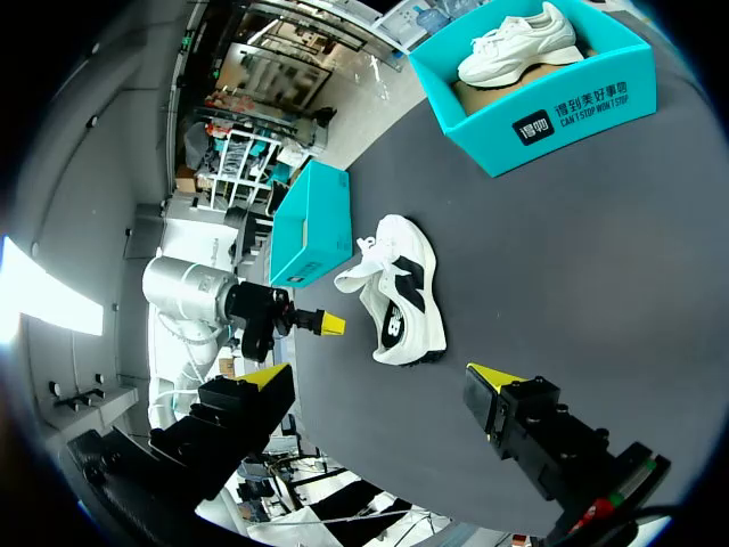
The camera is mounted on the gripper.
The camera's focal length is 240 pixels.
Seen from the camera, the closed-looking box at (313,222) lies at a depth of 0.59 metres.
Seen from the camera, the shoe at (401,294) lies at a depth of 0.38 metres.
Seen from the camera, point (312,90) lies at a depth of 3.81 metres.
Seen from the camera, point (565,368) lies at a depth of 0.23 metres.
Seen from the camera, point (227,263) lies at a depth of 3.90 metres.
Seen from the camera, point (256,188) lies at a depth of 3.79 metres.
